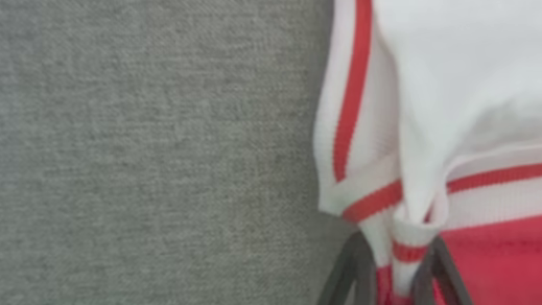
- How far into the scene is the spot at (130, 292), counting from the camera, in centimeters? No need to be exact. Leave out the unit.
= 12
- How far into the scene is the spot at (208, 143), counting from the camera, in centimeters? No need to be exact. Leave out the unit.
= 13
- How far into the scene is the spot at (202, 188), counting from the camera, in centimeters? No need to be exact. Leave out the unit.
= 12
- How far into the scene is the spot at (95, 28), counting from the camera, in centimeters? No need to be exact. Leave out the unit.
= 13
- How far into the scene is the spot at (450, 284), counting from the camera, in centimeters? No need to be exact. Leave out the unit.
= 9
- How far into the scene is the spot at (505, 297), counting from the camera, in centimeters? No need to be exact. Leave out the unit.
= 12
